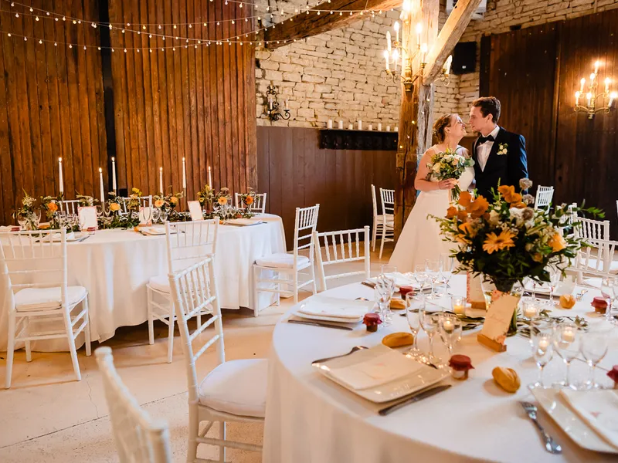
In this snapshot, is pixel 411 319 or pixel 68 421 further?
pixel 68 421

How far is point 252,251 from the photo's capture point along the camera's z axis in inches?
170

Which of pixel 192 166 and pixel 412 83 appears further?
pixel 192 166

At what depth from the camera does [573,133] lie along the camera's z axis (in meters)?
7.40

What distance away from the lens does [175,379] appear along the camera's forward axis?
3062 millimetres

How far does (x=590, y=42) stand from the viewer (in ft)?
23.3

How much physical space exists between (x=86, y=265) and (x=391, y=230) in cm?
513

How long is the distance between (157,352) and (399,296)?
2166 millimetres

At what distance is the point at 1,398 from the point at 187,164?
4014 mm

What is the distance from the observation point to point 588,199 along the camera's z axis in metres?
7.33

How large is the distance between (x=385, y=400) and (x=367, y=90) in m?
7.30

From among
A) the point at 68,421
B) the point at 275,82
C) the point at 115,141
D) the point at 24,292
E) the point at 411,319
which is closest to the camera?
the point at 411,319

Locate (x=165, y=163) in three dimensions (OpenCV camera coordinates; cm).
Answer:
(-186, -89, 616)

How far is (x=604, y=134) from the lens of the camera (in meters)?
7.08

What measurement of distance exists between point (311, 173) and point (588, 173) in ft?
13.6

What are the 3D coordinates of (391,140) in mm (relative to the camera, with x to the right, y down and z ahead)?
(1399, -1548, 8232)

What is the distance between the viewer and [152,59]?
5.93 metres

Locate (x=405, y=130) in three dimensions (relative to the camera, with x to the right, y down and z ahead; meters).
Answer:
(0.94, -1.00, 4.74)

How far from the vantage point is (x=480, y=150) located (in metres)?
3.67

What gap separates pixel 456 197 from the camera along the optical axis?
319 cm

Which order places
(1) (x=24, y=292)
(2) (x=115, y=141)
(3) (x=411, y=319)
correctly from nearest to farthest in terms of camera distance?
(3) (x=411, y=319) → (1) (x=24, y=292) → (2) (x=115, y=141)

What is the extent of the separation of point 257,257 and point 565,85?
19.2 feet
